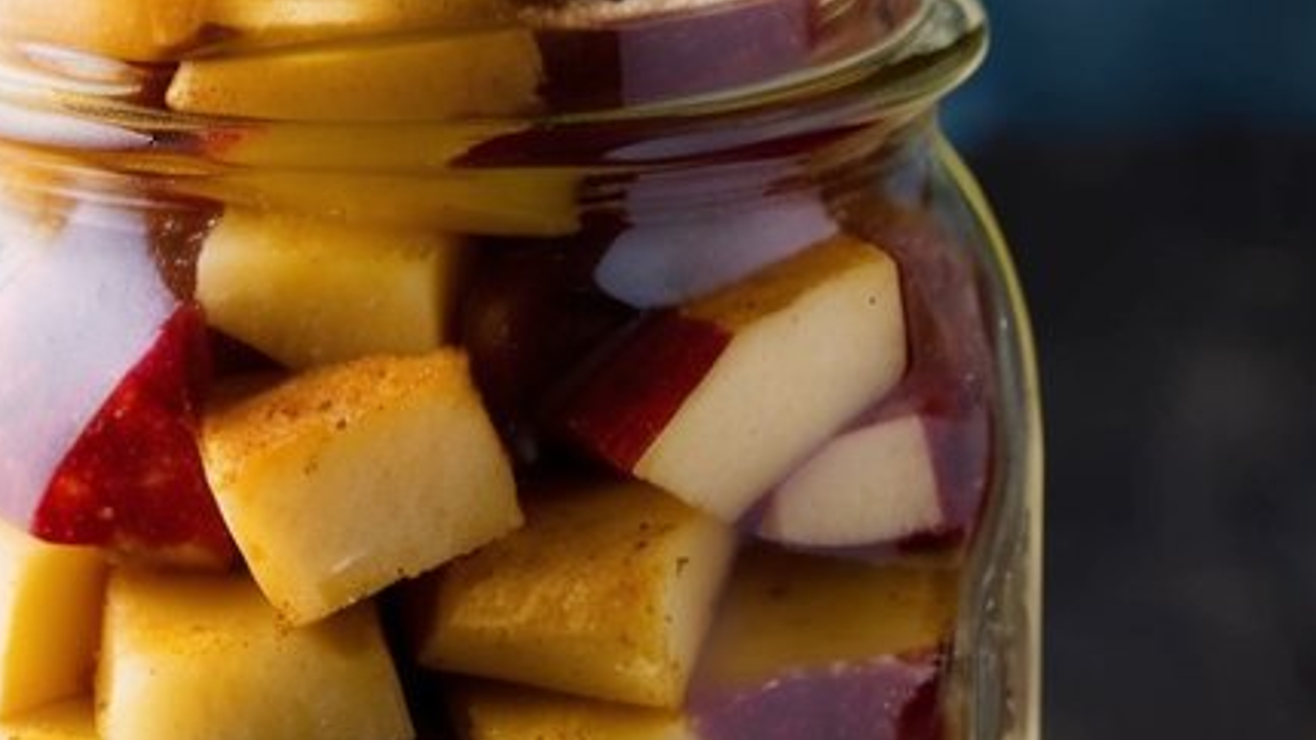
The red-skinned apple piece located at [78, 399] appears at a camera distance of 52.8 centimetres.
